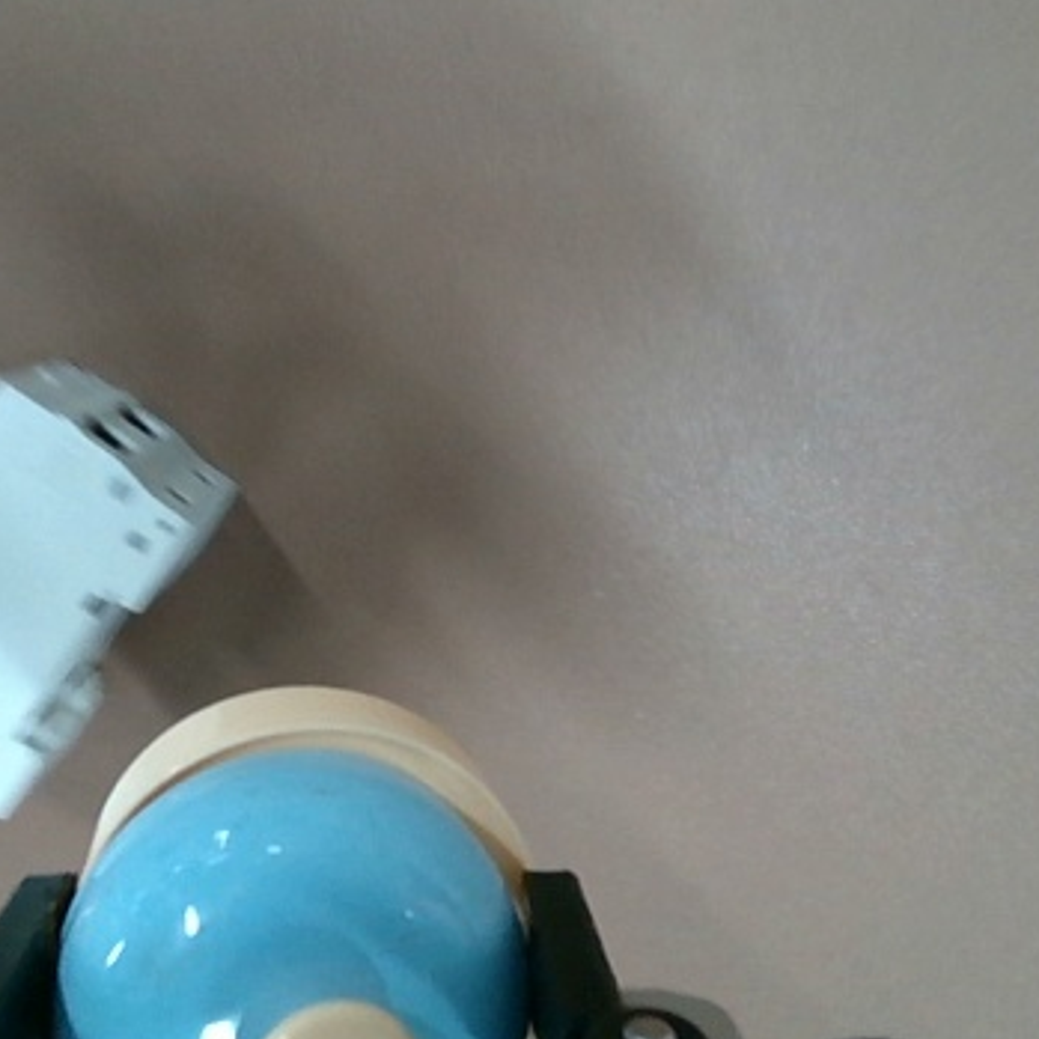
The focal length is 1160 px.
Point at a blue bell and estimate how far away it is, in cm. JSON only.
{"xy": [293, 933], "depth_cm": 12.6}
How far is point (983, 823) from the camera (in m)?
0.230
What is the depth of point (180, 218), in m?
0.225
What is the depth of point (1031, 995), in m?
0.236
